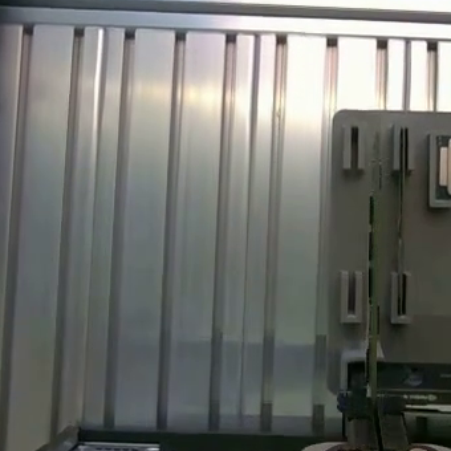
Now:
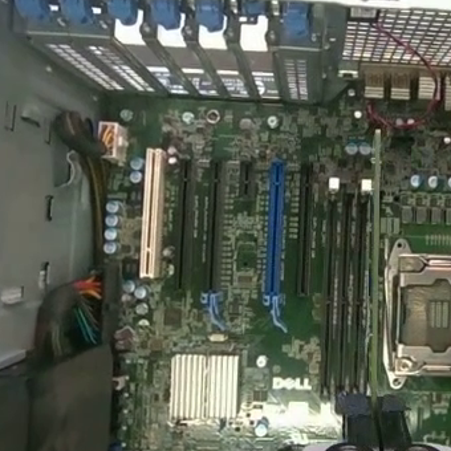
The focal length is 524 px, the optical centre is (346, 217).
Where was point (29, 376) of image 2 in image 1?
out of view
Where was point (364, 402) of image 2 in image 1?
on the gripper
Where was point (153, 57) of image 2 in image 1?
out of view
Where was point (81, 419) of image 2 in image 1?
out of view
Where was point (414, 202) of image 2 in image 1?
out of view
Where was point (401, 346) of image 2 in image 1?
out of view
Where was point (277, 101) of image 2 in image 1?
out of view
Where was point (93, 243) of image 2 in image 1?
out of view
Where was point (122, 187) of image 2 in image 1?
out of view
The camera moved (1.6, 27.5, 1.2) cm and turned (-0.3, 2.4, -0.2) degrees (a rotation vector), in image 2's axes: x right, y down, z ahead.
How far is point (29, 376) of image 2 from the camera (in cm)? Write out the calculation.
Same point in image 1: out of view, so can't triangulate
Depth by eye ≈ 24.1 cm
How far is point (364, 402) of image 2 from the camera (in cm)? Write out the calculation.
Same point in image 1: it moves with the camera, so can't triangulate
Depth by eye ≈ 13.2 cm
